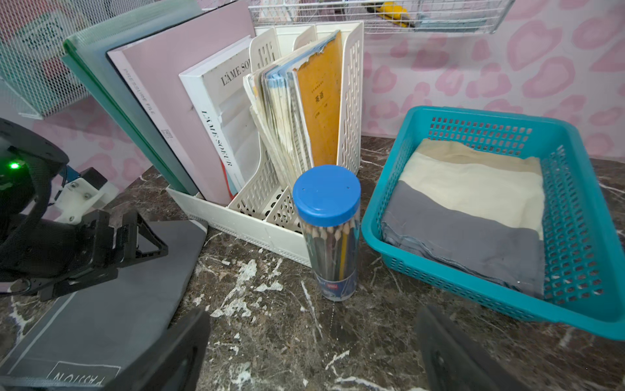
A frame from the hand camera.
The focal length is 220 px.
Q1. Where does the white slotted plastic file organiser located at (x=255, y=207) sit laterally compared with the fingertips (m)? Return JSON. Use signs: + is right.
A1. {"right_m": -0.115}

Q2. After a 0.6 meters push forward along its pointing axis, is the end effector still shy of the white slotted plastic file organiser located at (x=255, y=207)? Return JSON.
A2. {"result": false}

